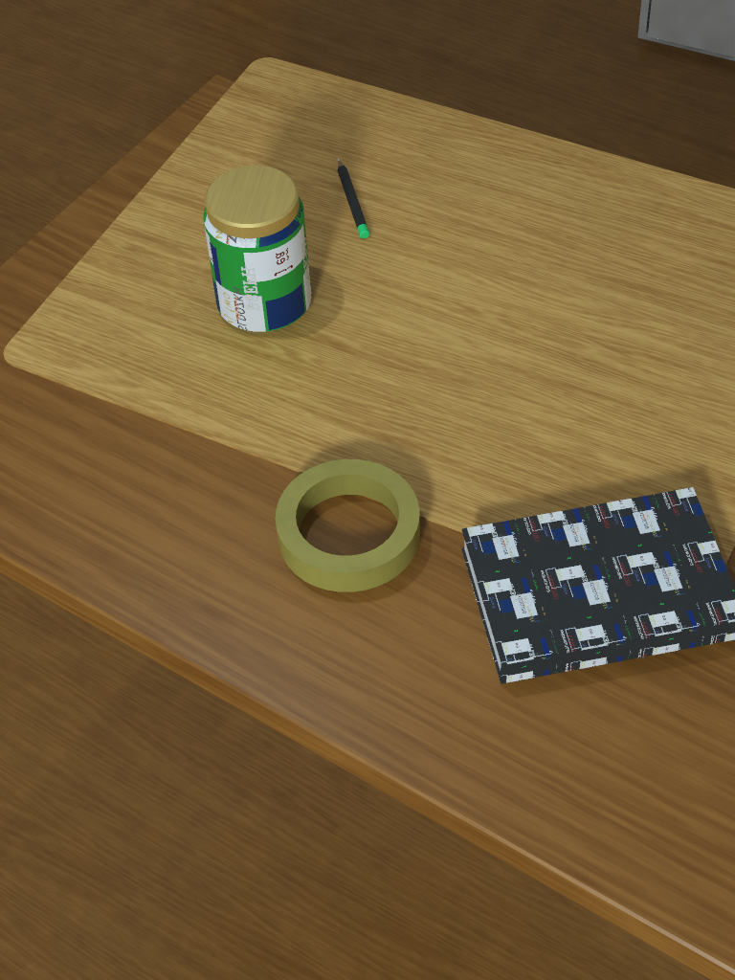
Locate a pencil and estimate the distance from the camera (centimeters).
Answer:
[352, 200], 146.1 centimeters

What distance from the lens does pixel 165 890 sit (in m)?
1.988

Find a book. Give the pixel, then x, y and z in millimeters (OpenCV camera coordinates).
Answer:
[599,585], at (164, 67, 1171)

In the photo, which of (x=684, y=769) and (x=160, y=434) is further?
(x=160, y=434)

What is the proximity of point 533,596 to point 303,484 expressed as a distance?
7.72 inches

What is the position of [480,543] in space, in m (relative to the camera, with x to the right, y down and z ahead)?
(0.082, 0.038, 1.199)

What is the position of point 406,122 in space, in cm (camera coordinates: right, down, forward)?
(3.6, -34.1, 154.0)

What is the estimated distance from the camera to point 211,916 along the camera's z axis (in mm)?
1965

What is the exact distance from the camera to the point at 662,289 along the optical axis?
1389 mm

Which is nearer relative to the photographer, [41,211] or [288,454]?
[288,454]

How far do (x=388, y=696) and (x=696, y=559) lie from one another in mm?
241

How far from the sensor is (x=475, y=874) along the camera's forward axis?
1986mm

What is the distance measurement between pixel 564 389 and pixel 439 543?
18.2 cm

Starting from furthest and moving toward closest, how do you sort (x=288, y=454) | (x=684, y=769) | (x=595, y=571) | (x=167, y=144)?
(x=167, y=144)
(x=288, y=454)
(x=595, y=571)
(x=684, y=769)

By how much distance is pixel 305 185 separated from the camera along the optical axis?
1490 mm

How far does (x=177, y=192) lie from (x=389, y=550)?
0.465 metres

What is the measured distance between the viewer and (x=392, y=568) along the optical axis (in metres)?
1.203

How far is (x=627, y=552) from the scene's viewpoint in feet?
3.898

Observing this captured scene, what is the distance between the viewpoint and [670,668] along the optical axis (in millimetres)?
1157
